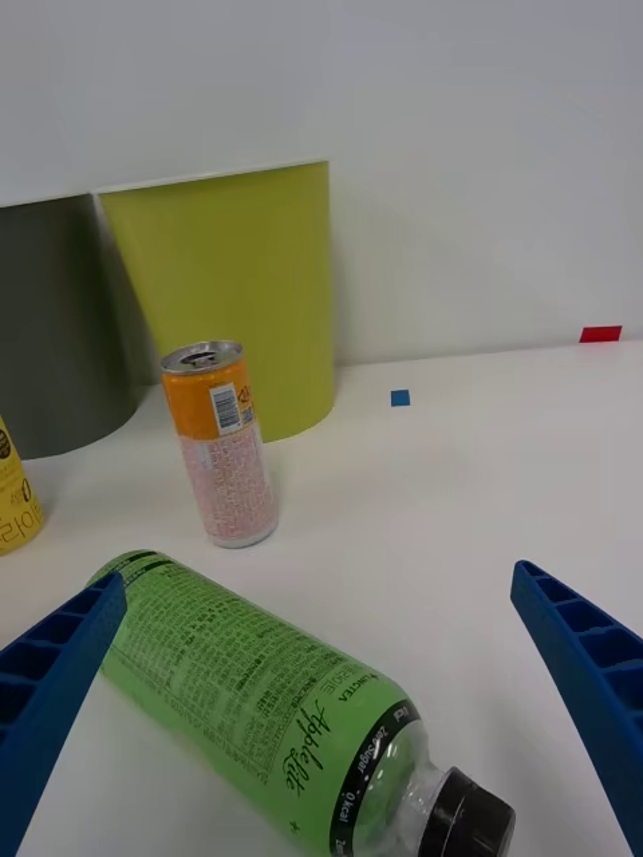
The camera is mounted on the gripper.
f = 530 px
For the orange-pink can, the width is five centimetres.
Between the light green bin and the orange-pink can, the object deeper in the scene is the light green bin.
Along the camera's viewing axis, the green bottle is nineteen centimetres out.
